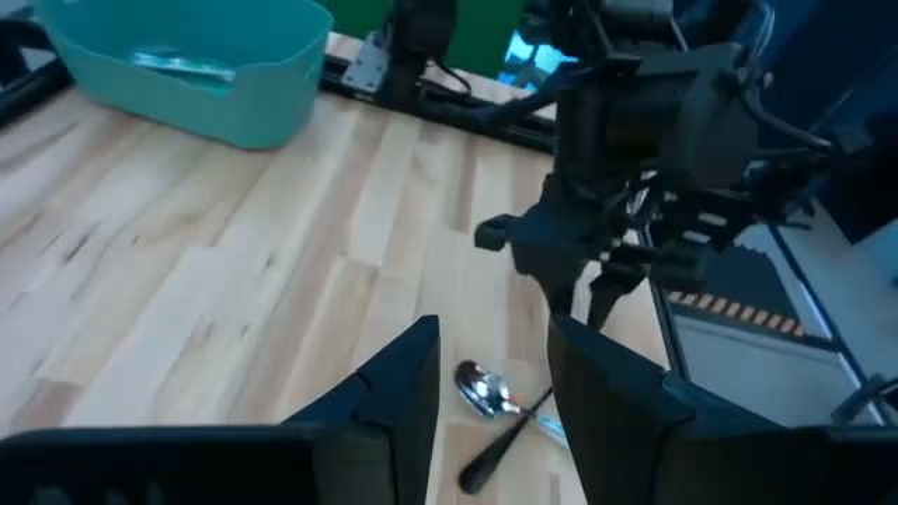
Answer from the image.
Input: Along the approach direction, how far must the gripper still advance to reach the dark-handled spoon at 491,400?
A: 0.059 m
B: 0.115 m
C: 0.225 m
Output: C: 0.225 m
Input: Say whether I should move up or down, in my camera's view, to point at the dark-handled spoon at 491,400.
A: up
B: down
Output: B: down
